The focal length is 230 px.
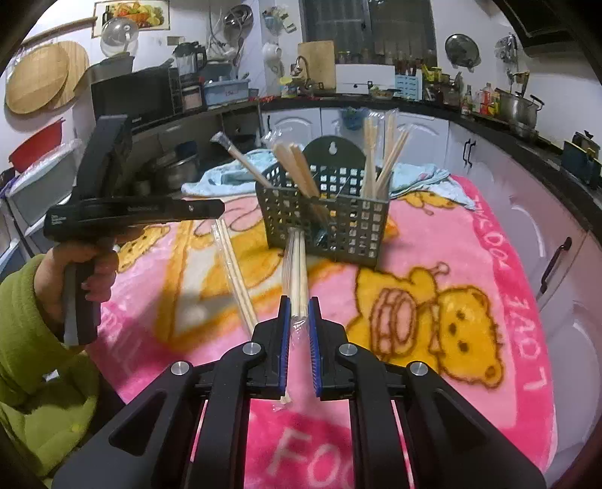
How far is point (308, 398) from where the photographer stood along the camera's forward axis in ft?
0.594

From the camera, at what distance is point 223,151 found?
1.416 m

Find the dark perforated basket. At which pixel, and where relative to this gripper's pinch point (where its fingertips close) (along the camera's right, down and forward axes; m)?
[339, 230], offset (0.051, -0.058, 0.166)

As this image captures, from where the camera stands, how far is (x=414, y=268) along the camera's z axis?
30.1cm

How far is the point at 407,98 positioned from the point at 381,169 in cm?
166.9

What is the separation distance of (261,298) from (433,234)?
0.999 ft

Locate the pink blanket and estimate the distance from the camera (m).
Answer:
(414,233), 0.364 m

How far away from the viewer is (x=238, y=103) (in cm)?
120.6

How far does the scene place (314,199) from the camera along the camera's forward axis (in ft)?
0.924

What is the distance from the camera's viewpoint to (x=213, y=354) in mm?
223

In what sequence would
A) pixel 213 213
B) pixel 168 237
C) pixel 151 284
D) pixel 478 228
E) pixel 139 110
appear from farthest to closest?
pixel 139 110 → pixel 168 237 → pixel 478 228 → pixel 151 284 → pixel 213 213

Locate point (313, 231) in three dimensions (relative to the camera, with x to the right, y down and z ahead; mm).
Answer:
(21, -20, 320)

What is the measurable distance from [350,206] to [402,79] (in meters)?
1.821

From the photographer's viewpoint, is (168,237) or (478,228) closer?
(478,228)

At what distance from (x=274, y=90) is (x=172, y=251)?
1.845m

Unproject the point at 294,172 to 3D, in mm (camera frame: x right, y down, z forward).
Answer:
(-4, -82, 245)

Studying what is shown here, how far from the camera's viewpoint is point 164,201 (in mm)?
159

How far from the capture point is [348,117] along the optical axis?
3.935 ft
